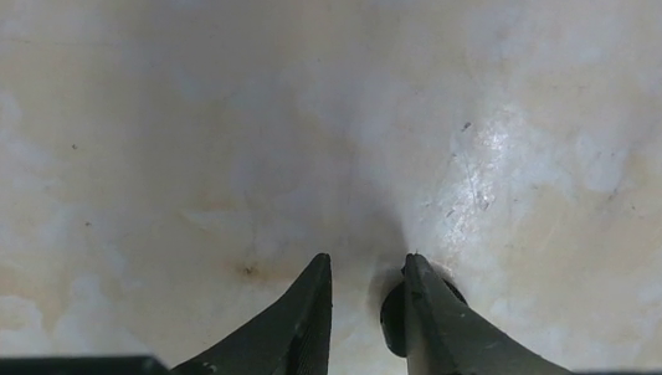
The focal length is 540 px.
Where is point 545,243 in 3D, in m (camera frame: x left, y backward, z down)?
(-0.065, -0.157, 0.017)

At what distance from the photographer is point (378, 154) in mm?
143

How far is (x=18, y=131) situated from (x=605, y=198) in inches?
6.23

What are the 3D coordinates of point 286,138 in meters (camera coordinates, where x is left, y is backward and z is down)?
(0.011, -0.139, -0.013)

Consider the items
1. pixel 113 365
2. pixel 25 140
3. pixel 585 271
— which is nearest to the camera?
pixel 113 365

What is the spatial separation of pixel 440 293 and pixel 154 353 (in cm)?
9.2

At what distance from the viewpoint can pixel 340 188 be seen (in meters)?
0.145

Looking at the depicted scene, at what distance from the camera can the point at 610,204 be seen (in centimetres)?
15.4

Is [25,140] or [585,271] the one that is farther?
[585,271]

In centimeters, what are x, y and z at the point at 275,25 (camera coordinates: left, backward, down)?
(1.3, -13.0, -3.9)

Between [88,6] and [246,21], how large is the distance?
3.5 centimetres

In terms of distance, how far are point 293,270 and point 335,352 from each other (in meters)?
0.032

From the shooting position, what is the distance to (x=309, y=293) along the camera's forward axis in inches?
4.40

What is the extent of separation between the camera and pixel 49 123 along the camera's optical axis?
5.26 inches

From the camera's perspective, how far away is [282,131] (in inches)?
5.46

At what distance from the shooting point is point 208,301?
154mm

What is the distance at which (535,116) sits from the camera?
5.62 inches

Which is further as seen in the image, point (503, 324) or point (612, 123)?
point (503, 324)

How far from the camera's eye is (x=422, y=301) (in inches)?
4.29

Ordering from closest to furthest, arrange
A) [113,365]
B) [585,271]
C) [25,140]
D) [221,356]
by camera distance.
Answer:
1. [113,365]
2. [221,356]
3. [25,140]
4. [585,271]

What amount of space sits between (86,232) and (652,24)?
0.521 ft

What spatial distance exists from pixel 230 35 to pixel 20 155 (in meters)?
0.059

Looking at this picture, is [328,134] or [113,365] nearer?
[113,365]
